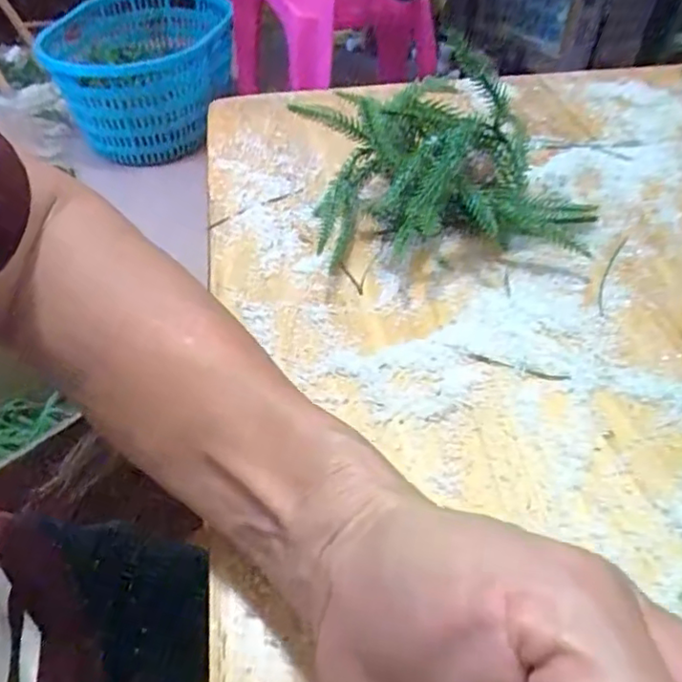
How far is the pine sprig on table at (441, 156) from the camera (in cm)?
34.6
